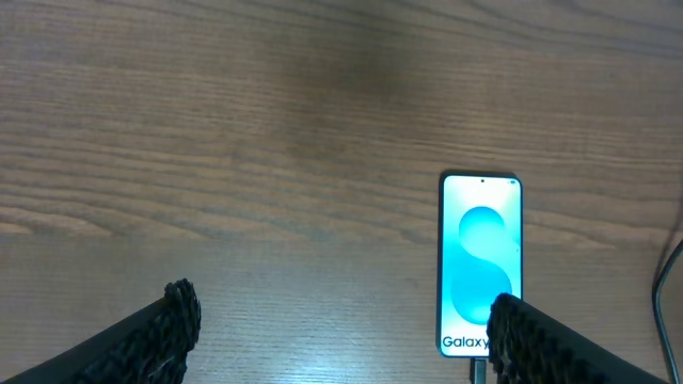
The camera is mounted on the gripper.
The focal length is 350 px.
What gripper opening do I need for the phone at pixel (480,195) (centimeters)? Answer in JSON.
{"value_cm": 7.4}
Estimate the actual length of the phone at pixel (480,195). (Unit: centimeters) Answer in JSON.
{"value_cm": 15.8}
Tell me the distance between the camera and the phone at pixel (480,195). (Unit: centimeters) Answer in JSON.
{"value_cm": 30.6}
